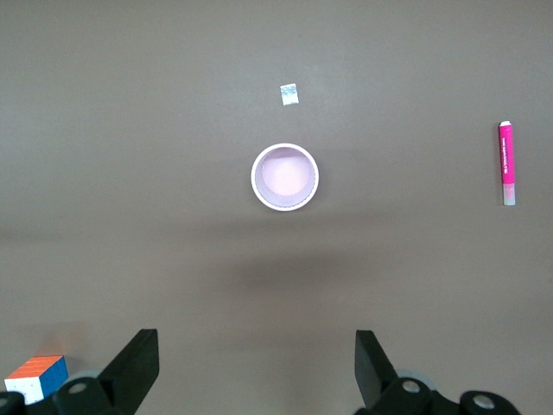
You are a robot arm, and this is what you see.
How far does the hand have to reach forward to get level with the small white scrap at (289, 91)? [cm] 36.9 cm
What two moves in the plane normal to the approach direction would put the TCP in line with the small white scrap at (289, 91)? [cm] Right by 2.5 cm / up by 21.5 cm
